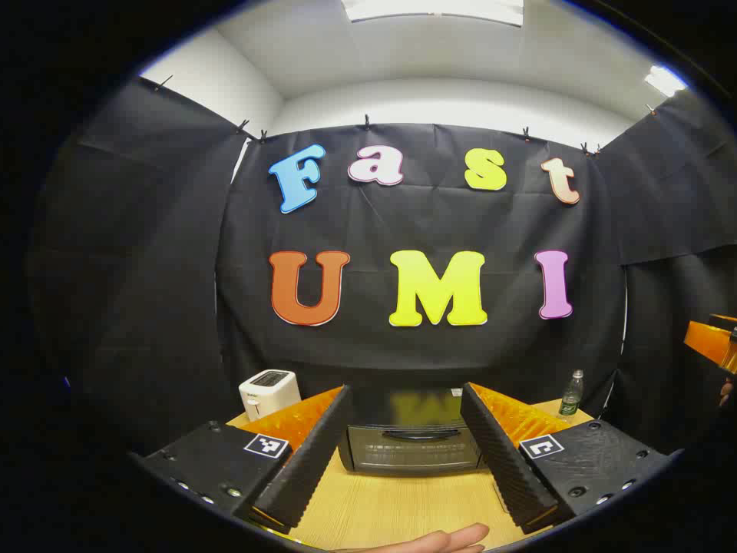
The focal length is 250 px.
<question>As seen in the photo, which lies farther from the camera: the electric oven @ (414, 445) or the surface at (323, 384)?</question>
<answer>It would be the surface at (323, 384).</answer>
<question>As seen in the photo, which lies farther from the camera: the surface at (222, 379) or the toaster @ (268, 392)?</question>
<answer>It would be the surface at (222, 379).</answer>
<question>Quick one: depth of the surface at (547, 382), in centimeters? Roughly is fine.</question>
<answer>Estimated at 69 cm.</answer>
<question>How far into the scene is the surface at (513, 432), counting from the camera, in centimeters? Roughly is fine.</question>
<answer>Approximately 7 cm.</answer>
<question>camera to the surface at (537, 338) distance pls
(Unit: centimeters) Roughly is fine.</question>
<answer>It's about 72 cm away.</answer>
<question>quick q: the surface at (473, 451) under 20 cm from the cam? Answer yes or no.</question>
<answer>no</answer>
